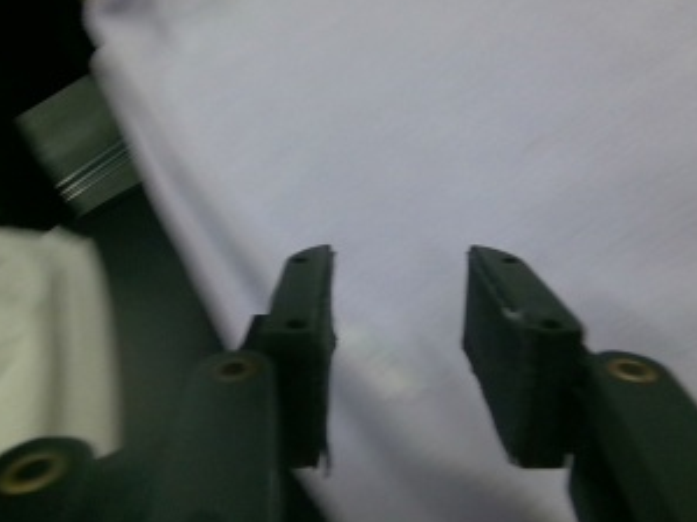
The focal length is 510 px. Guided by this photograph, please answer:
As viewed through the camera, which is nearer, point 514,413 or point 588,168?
point 514,413

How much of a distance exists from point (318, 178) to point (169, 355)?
103mm

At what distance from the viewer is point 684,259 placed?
171 millimetres

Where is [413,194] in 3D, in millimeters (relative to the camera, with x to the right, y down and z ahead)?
(27, -28, 210)

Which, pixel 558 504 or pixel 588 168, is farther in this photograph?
pixel 588 168

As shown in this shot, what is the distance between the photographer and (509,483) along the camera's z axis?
14.3 cm

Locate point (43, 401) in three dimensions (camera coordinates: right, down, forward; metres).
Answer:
(-0.132, 0.061, 0.221)

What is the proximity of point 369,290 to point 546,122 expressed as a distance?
0.102 metres

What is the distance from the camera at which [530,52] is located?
227 millimetres

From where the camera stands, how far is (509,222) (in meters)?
0.193

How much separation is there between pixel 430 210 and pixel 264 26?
0.154 m

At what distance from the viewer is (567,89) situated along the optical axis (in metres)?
0.214

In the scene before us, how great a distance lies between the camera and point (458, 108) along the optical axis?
0.224 metres

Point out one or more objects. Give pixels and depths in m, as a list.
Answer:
- fabric (514, 127): 0.212 m

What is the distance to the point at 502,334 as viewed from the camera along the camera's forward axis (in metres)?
0.083

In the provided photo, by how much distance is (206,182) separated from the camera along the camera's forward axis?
9.41 inches

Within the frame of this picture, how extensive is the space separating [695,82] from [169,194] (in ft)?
0.778

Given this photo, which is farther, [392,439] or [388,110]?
[388,110]
